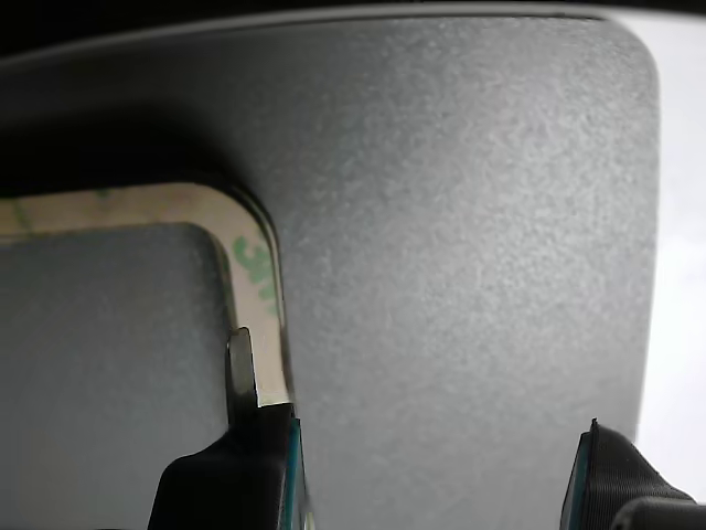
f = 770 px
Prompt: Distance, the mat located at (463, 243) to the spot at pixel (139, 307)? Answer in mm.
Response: 98 millimeters.

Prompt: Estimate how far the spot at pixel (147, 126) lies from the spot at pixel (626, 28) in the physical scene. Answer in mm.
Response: 138 millimeters.

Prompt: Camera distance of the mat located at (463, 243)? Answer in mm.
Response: 217 millimeters.

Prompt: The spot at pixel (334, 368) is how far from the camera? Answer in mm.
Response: 232 millimeters.

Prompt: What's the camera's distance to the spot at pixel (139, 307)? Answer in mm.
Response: 222 millimeters.

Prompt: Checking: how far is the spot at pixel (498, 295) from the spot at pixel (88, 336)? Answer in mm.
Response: 127 millimeters.

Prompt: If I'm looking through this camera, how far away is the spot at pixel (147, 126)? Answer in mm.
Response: 200 millimeters.

